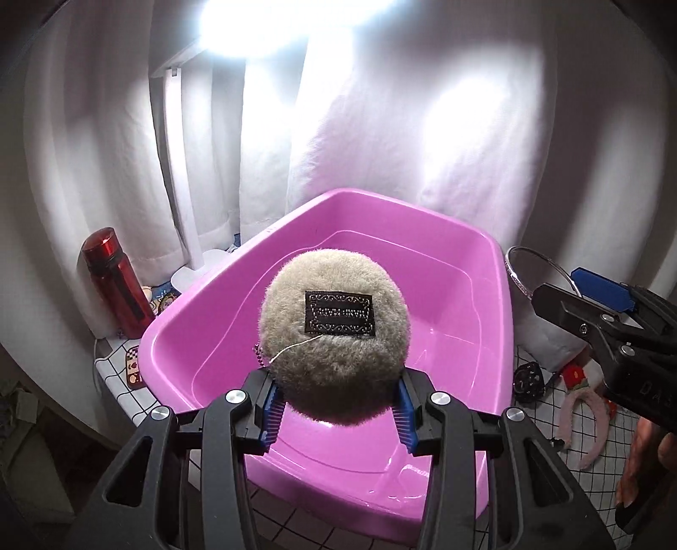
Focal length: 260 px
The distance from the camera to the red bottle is 28.2 centimeters.
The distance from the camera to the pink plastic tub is 23.8 centimeters.
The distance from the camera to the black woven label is 8.7 centimeters.
